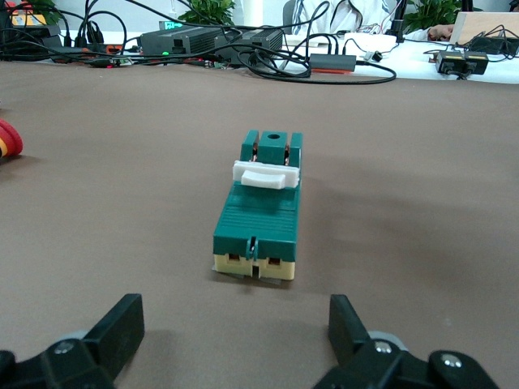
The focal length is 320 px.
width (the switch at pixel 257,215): 4 centimeters
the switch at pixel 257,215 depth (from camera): 17 centimeters
